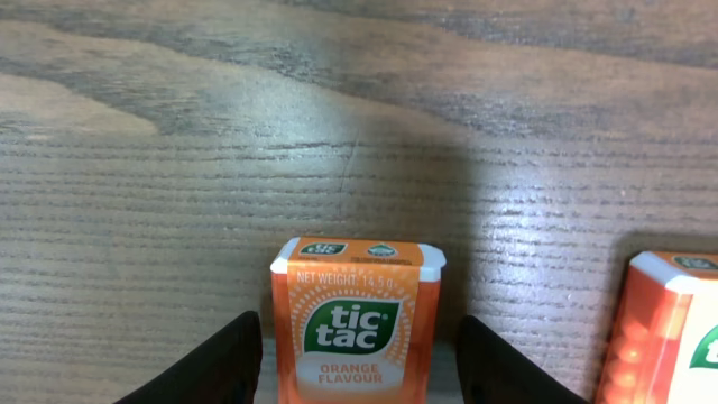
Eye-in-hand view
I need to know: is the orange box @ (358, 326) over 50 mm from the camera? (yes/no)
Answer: Yes
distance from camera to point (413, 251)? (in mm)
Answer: About 87 mm from the camera.
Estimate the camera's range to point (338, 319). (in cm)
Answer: It's 8.3 cm away.
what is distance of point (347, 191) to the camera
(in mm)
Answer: 91 mm.
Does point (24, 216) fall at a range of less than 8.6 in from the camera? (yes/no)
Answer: Yes
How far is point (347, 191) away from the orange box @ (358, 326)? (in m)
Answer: My estimate is 0.032 m.
